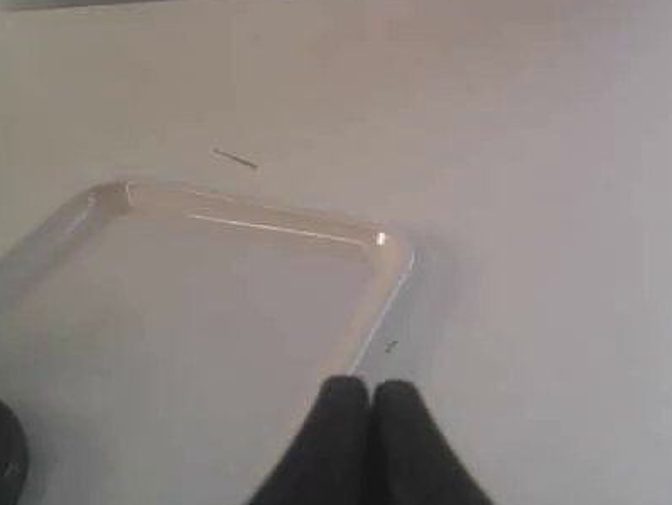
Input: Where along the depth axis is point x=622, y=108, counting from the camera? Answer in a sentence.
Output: Point x=622, y=108 sits 0.482m from the camera.
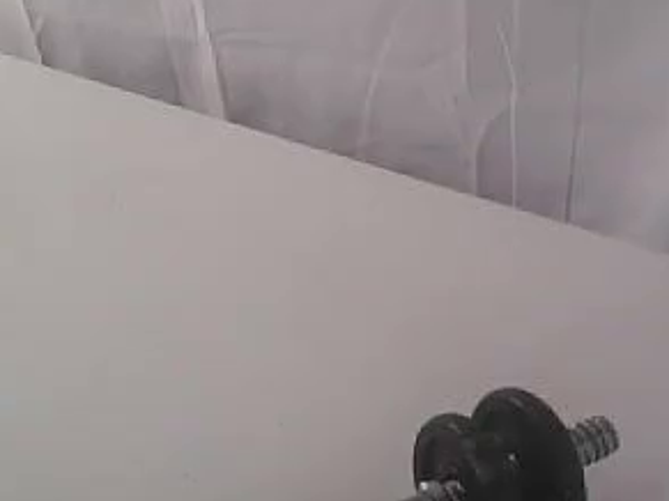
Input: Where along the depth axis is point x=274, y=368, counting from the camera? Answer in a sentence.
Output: Point x=274, y=368 sits 0.765m from the camera.
